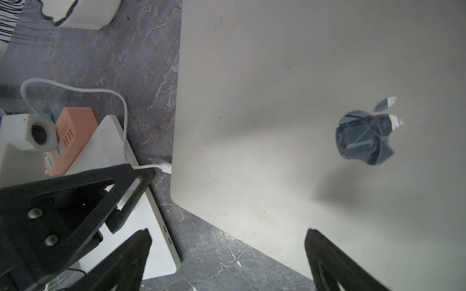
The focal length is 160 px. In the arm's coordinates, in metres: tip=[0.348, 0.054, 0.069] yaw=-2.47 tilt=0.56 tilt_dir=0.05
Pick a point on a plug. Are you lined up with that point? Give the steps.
Plug: at (165, 167)
Going straight down, the gripper lands at: (255, 201)
Offset right in the image: about -0.105 m
Offset up in the image: about 0.013 m
Image right, in the arm's axes = (cos(yaw), sin(yaw)) = (cos(-2.47), sin(-2.47)) = (-0.783, -0.622)
Image up, in the arm's axes = (-sin(yaw), cos(yaw)) = (0.622, -0.783)
Move = offset right * image right + offset up * image up = -0.105 * (-0.783, -0.622) + 0.013 * (0.622, -0.783) = (0.090, 0.055) m
Goal = tip + move = (0.348, 0.054) + (0.090, 0.055) = (0.438, 0.109) m
Length of the move = sqrt(0.090^2 + 0.055^2) = 0.105 m
Lined up (within 0.02 m)? 0.105 >= 0.02, so no
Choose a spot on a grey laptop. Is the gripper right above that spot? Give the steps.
Grey laptop: at (289, 101)
Going straight down, the gripper lands at: (255, 201)
Offset right in the image: about 0.024 m
Offset up in the image: about 0.075 m
Image right, in the arm's axes = (cos(yaw), sin(yaw)) = (cos(-2.47), sin(-2.47)) = (-0.783, -0.622)
Image up, in the arm's axes = (-sin(yaw), cos(yaw)) = (0.622, -0.783)
Move = offset right * image right + offset up * image up = 0.024 * (-0.783, -0.622) + 0.075 * (0.622, -0.783) = (0.028, -0.074) m
Goal = tip + move = (0.348, 0.054) + (0.028, -0.074) = (0.376, -0.020) m
Length of the move = sqrt(0.028^2 + (-0.074)^2) = 0.079 m
Lined up (within 0.02 m)? 0.079 >= 0.02, so no
